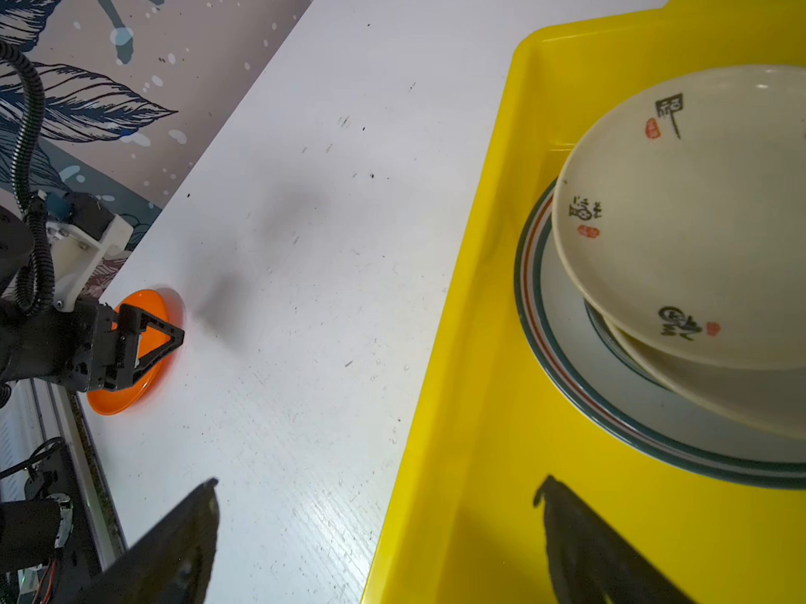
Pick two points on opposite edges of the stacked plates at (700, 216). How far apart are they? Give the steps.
Real size ≈ 19.6 cm
Opposite edges: (700, 72), (700, 472)
Apparent size = 472 - 72 = 400 px
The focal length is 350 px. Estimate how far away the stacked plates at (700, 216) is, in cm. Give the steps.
Depth = focal length × real size / apparent size = 350 × 19.6 / 400 = 17.2 cm
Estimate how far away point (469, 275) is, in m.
0.192
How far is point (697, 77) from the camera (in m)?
0.193
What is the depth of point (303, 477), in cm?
30.3
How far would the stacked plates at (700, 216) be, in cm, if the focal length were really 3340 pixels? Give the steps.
Depth = focal length × real size / apparent size = 3340 × 19.6 / 400 = 163.7 cm
